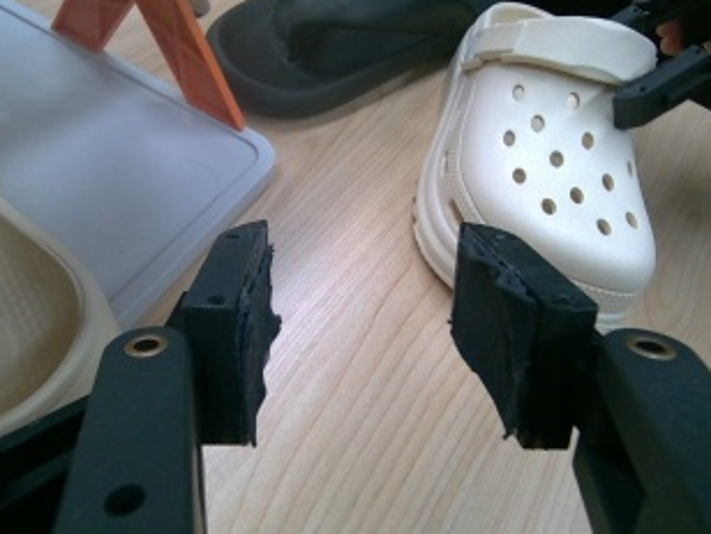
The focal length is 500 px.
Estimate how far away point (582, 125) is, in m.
0.244
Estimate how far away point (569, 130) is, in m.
0.244
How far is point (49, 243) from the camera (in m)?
0.161
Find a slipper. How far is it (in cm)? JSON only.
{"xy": [529, 172], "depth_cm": 23.5}
